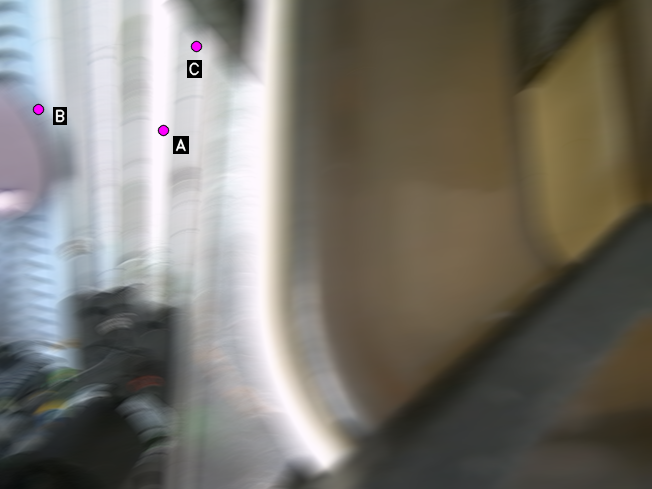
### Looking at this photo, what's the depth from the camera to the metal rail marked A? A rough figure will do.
9 inches

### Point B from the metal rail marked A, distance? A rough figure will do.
3 inches

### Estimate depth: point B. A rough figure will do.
10 inches

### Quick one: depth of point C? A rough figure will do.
9 inches

